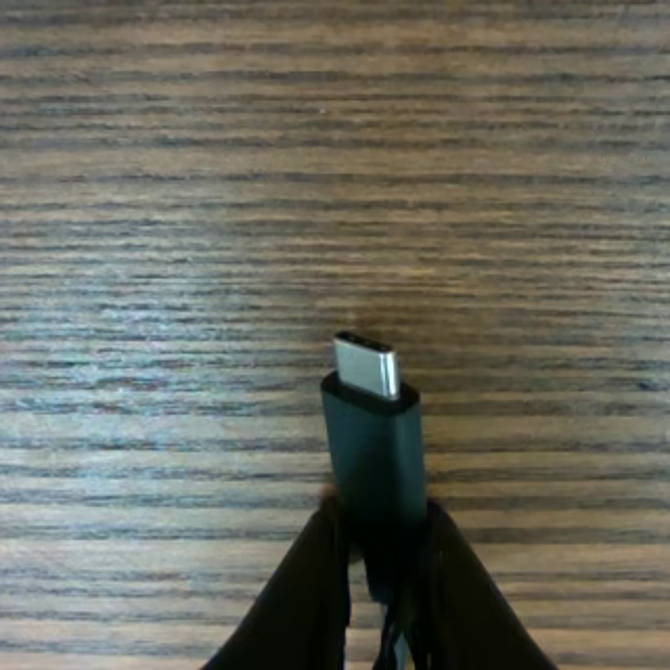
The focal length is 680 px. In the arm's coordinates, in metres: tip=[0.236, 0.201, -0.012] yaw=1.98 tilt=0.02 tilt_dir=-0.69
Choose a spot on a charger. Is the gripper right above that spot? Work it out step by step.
Charger: pixel (375, 432)
Where the gripper would land: (381, 540)
Gap right in the image ≈ -0.001 m
Gap up in the image ≈ 0.021 m
Image right, in the arm's axes = (cos(yaw), sin(yaw)) = (cos(1.98), sin(1.98)) = (-0.398, 0.917)
Image up, in the arm's axes = (-sin(yaw), cos(yaw)) = (-0.917, -0.398)
Move = gap right × image right + gap up × image up = -0.001 × (-0.398, 0.917) + 0.021 × (-0.917, -0.398) = (-0.019, -0.009) m
Target = tip + move = (0.236, 0.201) + (-0.019, -0.009) = (0.217, 0.192) m
Length of the move = √((-0.019)² + (-0.009)²) = 0.021 m
Lined up (within 0.02 m)? 0.021 ≥ 0.02, so no
